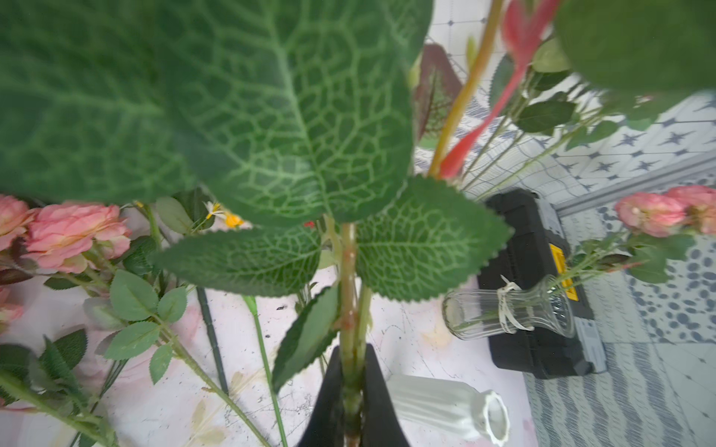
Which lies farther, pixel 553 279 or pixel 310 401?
pixel 553 279

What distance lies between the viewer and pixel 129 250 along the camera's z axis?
10.72 inches

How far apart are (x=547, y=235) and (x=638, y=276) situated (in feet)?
0.699

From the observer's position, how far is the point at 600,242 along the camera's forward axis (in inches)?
16.65

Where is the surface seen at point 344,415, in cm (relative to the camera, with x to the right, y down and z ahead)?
(-0.2, 5.0, 6.8)

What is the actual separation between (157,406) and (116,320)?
0.099 m

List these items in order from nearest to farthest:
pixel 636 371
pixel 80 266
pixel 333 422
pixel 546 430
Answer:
pixel 333 422
pixel 80 266
pixel 636 371
pixel 546 430

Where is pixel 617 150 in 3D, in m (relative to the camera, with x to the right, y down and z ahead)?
(0.586, -0.138, 0.553)

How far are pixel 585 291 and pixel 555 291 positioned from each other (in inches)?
12.84

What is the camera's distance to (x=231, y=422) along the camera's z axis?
29.7cm

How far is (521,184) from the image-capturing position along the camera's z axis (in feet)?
2.192

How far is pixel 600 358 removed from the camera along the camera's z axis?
0.538m

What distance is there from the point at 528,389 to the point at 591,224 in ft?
1.511

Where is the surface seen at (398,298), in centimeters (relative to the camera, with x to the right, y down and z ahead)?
(1.2, 2.0, 6.6)

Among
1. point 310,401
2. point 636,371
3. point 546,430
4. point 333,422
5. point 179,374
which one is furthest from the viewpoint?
point 546,430

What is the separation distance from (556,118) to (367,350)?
0.272 meters

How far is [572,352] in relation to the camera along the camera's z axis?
0.500 metres

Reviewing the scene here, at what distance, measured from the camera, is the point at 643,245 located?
385 mm

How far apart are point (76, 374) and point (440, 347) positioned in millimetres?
553

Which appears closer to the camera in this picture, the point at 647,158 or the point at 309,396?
the point at 309,396

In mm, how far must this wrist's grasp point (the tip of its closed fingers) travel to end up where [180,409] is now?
301

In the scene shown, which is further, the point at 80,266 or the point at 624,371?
the point at 624,371

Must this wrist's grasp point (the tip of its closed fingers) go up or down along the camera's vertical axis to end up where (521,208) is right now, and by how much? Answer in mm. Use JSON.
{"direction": "up", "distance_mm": 71}

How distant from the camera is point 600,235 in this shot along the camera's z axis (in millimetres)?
680

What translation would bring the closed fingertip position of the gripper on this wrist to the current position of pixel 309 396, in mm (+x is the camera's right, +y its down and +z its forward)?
(-61, 187, 260)

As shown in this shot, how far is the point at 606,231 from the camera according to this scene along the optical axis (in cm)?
67.1

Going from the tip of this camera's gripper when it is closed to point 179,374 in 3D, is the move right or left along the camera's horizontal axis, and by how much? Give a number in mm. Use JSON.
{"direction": "left", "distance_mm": 197}
